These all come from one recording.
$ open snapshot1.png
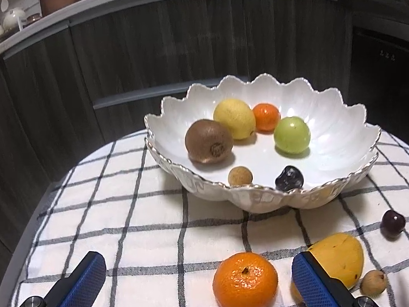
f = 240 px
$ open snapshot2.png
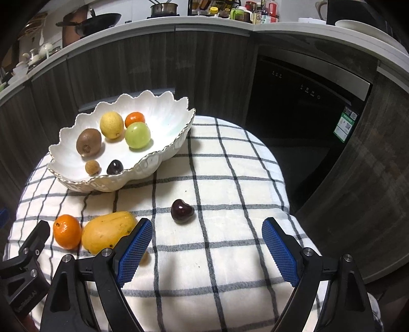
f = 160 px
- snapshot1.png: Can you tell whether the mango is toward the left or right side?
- right
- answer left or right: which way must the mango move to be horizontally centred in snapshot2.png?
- right
